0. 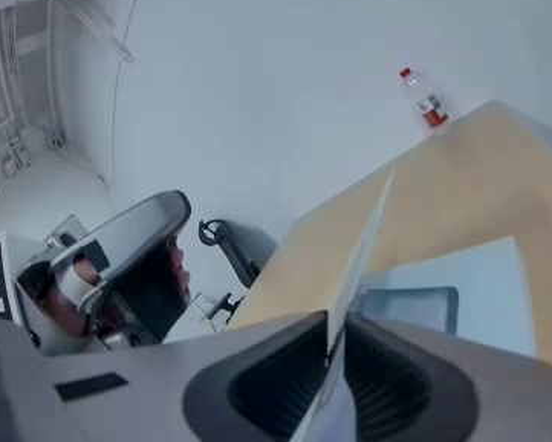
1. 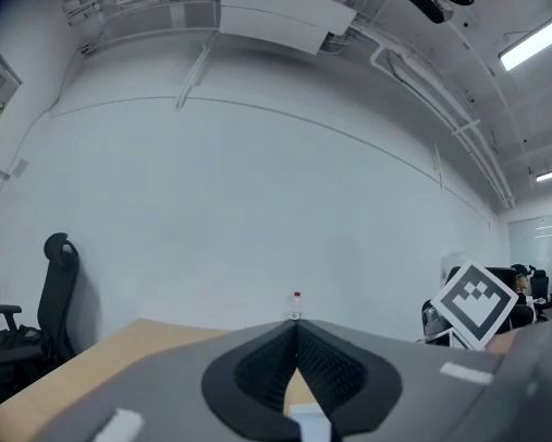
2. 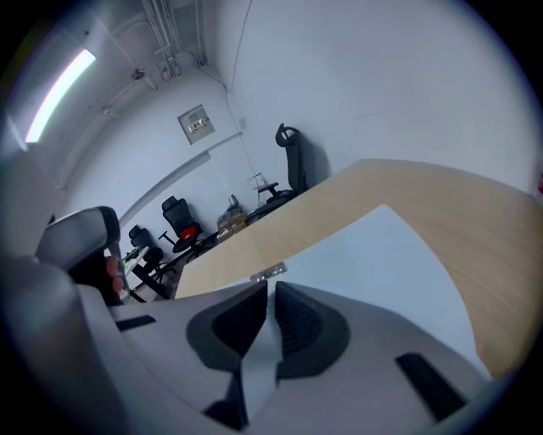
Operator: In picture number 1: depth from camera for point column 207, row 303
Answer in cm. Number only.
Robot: 75.0
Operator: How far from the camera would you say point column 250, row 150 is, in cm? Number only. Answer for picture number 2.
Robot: 207.1
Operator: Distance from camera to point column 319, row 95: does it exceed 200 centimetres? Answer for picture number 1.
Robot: Nope
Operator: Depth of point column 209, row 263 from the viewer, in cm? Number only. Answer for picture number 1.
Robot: 79.8
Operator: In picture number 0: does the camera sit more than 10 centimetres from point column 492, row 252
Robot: Yep
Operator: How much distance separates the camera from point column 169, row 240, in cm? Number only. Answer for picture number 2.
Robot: 194.7
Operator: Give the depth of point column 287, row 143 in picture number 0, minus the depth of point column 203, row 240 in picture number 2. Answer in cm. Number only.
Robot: -147.2
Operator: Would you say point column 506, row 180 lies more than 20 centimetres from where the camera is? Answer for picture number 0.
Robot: Yep
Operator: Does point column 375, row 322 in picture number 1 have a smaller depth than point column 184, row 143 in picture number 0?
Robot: Yep
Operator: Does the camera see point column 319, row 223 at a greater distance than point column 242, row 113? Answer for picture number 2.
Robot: Nope
